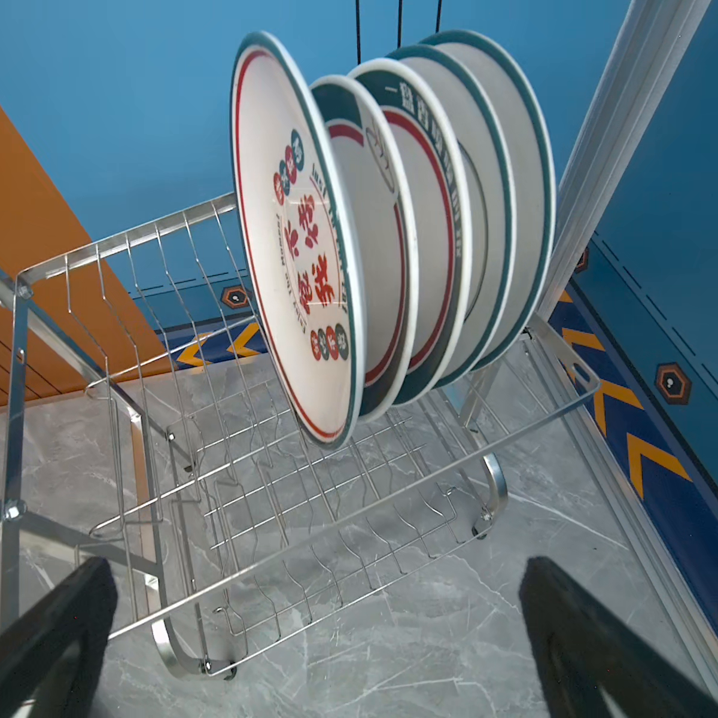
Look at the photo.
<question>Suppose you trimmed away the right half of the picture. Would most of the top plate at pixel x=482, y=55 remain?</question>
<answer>no</answer>
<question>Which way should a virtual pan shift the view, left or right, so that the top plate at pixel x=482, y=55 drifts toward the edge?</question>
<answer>left</answer>
